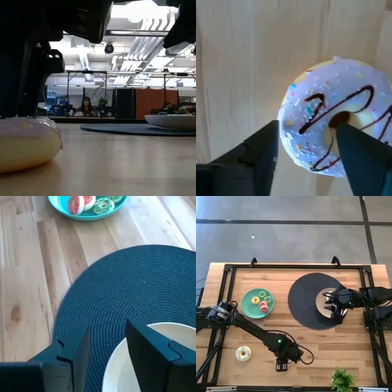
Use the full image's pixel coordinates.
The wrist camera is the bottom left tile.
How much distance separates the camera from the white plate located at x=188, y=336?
10.7 in.
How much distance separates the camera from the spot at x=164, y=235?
15.7 in.
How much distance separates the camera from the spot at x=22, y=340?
11.8 in.
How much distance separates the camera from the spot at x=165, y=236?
15.7 in.
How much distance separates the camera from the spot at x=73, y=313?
12.5 in.
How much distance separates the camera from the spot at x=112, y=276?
13.8 in.
